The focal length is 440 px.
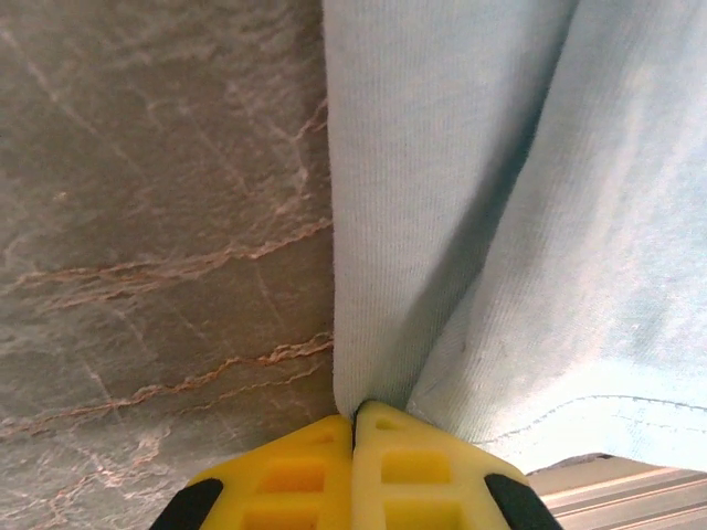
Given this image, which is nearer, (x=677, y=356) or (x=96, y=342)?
(x=96, y=342)

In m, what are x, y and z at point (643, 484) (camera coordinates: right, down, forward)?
(0.114, 0.084, 0.166)

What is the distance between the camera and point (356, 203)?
0.209ft

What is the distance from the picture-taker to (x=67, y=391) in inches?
2.92

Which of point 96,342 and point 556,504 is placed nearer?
point 96,342

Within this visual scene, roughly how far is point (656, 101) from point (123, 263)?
80 mm

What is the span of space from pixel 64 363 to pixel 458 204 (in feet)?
0.226

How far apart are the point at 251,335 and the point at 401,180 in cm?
3.8

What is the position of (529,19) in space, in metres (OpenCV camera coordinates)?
(0.023, -0.032, 0.055)

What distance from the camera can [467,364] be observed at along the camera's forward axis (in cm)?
8.0

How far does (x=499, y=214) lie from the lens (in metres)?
0.072

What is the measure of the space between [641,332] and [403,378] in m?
0.054

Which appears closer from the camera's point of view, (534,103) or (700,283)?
(534,103)

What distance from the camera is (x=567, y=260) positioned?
7.1cm

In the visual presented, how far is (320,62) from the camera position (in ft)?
0.176

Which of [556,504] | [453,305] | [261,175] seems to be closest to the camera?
[261,175]

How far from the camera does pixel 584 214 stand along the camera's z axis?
67 millimetres

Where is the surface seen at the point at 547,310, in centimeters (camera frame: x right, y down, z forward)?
(3.5, 0.8, 7.5)

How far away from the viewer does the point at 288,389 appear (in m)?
0.087

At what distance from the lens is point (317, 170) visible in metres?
0.062

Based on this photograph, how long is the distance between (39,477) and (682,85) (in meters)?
0.130

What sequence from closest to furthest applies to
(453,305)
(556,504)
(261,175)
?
(261,175) < (453,305) < (556,504)
